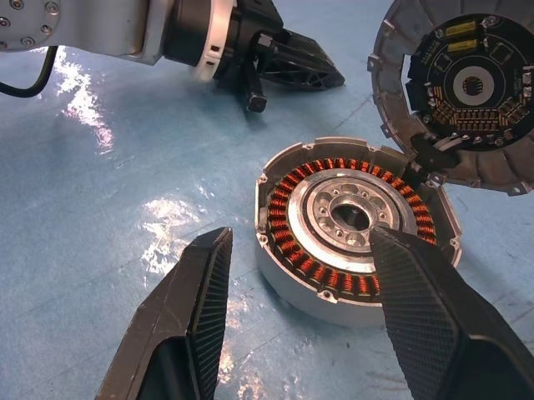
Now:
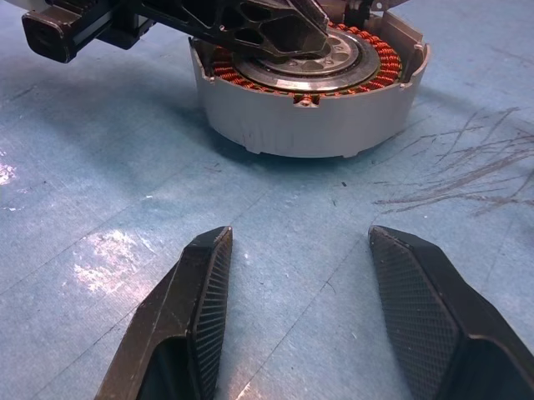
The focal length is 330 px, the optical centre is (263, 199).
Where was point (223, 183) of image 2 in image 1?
[250, 311]
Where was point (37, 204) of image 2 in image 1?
[111, 287]
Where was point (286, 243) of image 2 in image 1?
[282, 390]
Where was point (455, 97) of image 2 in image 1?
[492, 269]
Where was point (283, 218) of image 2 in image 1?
[287, 364]
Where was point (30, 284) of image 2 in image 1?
[94, 362]
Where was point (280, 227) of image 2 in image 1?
[282, 372]
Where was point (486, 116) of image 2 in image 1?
[514, 302]
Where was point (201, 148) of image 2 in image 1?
[244, 267]
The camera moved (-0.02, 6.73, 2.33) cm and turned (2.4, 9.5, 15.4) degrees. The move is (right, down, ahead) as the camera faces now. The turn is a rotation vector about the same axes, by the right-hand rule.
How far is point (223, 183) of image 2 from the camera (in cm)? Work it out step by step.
In image 1: (250, 311)
Lens distortion: small
With the camera's turn undone = (250, 311) rotated by (-2.4, -9.5, -15.4) degrees = (228, 335)
Shift in y = 335 - 183 = 152 px
Pixels from centre = 335 - 199 = 136 px
Depth = (focal length × move down - pixels from centre × move ahead) / shift = (330 × 6.73 - 136 × 2.33) / 152 = (2220.9 - 316.88) / 152 = 1904.02 / 152 = 12.5 cm
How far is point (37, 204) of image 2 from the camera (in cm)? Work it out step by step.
In image 1: (111, 287)
Lens distortion: small
With the camera's turn undone = (111, 287) rotated by (-2.4, -9.5, -15.4) degrees = (71, 360)
Shift in y = 360 - 204 = 156 px
Pixels from centre = 360 - 199 = 161 px
Depth = (focal length × move down - pixels from centre × move ahead) / shift = (330 × 6.73 - 161 × 2.33) / 156 = (2220.9 - 375.13) / 156 = 1845.77 / 156 = 11.8 cm
